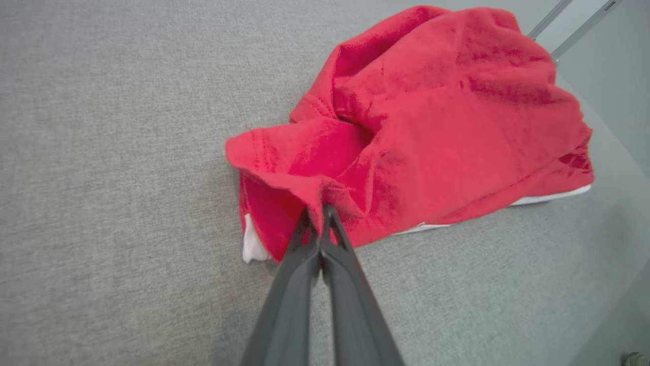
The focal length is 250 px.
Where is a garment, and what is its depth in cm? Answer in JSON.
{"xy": [436, 131], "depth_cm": 15.8}
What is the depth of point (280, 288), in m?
0.07
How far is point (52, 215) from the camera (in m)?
0.11
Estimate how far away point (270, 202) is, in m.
0.12
